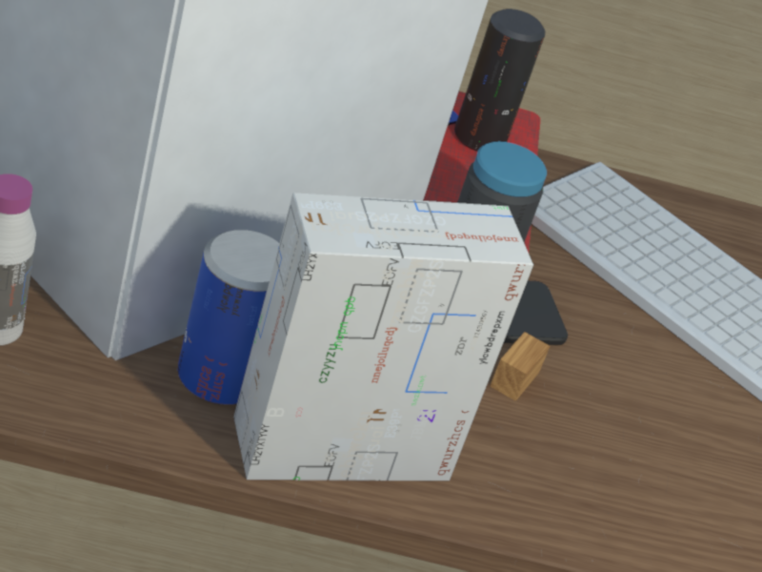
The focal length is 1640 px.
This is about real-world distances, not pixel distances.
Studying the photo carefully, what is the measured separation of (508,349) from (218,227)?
0.28 meters

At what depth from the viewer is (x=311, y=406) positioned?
1139 mm

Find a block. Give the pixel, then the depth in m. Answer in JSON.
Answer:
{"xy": [519, 366], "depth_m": 1.300}

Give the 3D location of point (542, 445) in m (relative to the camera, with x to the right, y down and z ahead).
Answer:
(0.126, 0.125, 1.280)

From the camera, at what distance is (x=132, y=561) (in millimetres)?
2207

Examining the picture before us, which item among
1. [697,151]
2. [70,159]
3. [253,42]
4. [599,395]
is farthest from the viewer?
[697,151]

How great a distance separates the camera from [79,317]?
4.102 feet

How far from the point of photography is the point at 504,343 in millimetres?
1365

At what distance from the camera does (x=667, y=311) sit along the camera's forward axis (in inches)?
56.36

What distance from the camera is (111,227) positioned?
1179 mm

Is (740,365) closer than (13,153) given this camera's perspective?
No

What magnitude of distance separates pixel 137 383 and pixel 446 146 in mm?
474

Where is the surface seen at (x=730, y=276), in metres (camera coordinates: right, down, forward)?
(0.317, -0.008, 1.490)

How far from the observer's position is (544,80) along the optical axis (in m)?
3.46

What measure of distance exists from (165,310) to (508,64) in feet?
1.48

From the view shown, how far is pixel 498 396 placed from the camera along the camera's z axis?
4.307 feet

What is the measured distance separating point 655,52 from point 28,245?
269.8cm

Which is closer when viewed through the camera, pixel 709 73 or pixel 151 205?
pixel 151 205
